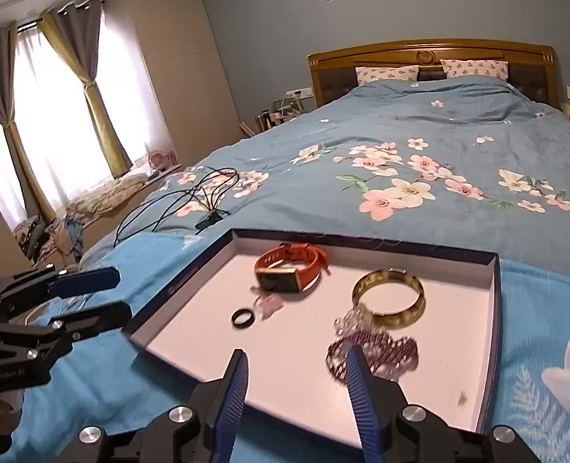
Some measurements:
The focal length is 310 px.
Q1. Quick one: depth of the point at (73, 262)?
A. 85 cm
B. 257 cm
C. 178 cm
D. 123 cm
A1. C

Q2. Quick one: depth of the point at (180, 119)?
A. 243 cm
B. 128 cm
C. 462 cm
A2. A

Q3. Quick one: depth of the point at (128, 195)?
A. 125 cm
B. 212 cm
C. 602 cm
D. 357 cm
A3. B

